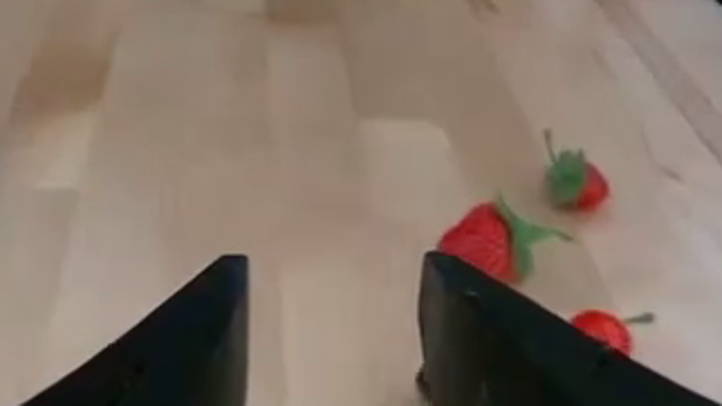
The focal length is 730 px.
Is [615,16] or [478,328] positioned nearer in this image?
[478,328]

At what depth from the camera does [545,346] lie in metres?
0.079

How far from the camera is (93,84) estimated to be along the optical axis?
389mm

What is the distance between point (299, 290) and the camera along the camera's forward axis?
0.303m

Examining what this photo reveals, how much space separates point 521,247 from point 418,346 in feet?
0.205

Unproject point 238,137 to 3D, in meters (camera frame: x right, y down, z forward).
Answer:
(-0.064, -0.034, 0.371)

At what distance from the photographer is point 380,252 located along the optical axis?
12.80 inches

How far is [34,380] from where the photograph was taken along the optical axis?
0.254m

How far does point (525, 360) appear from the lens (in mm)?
75

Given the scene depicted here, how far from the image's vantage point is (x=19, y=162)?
336 mm

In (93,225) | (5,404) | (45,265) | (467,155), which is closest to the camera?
(5,404)

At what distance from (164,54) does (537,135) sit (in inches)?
8.49

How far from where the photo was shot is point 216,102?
390 mm

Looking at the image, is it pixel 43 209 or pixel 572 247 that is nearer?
pixel 43 209

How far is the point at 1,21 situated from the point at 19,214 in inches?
7.06

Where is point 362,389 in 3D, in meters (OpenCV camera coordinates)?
(-0.001, 0.068, 0.273)

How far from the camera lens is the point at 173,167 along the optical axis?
1.139ft

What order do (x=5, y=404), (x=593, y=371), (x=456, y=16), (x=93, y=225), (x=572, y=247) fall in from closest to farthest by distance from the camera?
(x=593, y=371), (x=5, y=404), (x=93, y=225), (x=572, y=247), (x=456, y=16)

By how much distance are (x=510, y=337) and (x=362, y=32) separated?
40.0cm

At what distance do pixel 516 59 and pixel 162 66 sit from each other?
215 millimetres

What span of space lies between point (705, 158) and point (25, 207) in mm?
344

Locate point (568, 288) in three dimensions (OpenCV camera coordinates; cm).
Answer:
(8.6, 3.6, 32.5)

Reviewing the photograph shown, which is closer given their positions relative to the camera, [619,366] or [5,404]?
[619,366]
